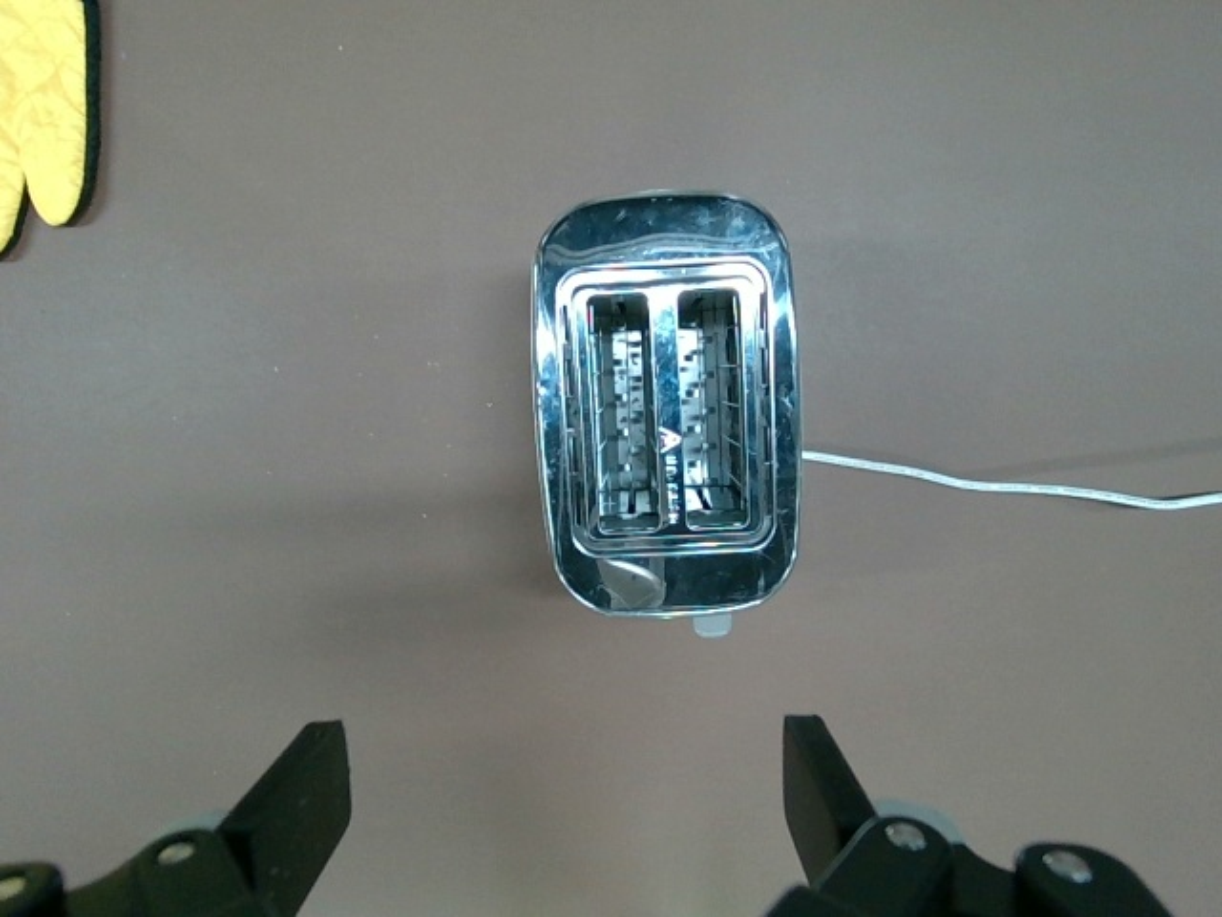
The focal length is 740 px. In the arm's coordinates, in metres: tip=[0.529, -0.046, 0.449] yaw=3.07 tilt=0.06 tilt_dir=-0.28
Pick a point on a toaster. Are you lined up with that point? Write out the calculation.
Toaster: pixel (667, 425)
Going straight down, the gripper lands at: (619, 511)
Offset right in the picture ≈ 0.028 m
Offset up in the picture ≈ 0.052 m
Picture right, in the arm's axes = (cos(yaw), sin(yaw)) = (cos(3.07), sin(3.07)) = (-0.997, 0.072)
Picture up, in the arm's axes = (-sin(yaw), cos(yaw)) = (-0.072, -0.997)
Move = offset right × picture right + offset up × picture up = 0.028 × (-0.997, 0.072) + 0.052 × (-0.072, -0.997) = (-0.032, -0.050) m
New position = tip + move = (0.529, -0.046) + (-0.032, -0.050) = (0.497, -0.096) m
Length of the move = √((-0.032)² + (-0.050)²) = 0.059 m
Lined up (within 0.02 m)? 0.059 ≥ 0.02, so no
